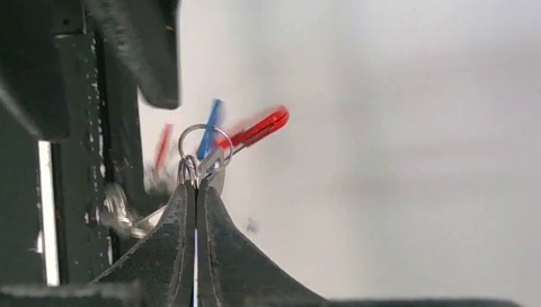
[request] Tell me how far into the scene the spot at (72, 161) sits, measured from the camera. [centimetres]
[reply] About 42.9 centimetres
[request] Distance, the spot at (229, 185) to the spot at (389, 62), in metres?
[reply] About 0.206 metres
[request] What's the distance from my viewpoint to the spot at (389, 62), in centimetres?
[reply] About 51.2 centimetres
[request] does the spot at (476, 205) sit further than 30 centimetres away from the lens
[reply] Yes
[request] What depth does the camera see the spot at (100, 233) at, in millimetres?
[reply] About 427 millimetres
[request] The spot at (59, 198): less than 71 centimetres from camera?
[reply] Yes
